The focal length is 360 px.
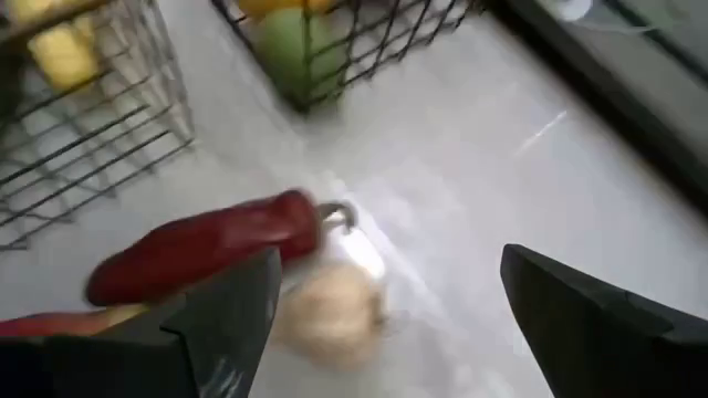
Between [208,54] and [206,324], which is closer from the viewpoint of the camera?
[206,324]

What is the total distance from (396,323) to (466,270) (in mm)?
50

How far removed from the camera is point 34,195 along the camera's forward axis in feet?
0.71

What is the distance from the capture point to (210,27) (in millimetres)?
263

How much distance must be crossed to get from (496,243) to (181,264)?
17.2cm

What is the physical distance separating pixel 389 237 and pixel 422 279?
30mm

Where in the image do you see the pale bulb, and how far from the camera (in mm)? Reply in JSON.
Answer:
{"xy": [331, 310], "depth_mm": 156}

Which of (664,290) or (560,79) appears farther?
(560,79)

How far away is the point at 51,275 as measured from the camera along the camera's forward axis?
0.657ft

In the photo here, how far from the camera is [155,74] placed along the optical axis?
0.25 metres

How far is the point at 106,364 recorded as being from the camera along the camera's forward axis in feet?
0.14

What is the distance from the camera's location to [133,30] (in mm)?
259

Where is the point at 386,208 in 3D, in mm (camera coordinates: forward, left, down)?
(218, -20, 4)

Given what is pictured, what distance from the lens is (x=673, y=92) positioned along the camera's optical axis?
0.24 m

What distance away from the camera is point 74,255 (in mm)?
204

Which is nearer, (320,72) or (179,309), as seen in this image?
(179,309)

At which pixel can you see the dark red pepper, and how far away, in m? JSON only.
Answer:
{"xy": [210, 249], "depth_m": 0.174}

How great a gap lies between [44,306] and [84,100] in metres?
0.13

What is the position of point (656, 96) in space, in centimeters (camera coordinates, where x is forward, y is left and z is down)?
(23.4, -20.0, -6.9)
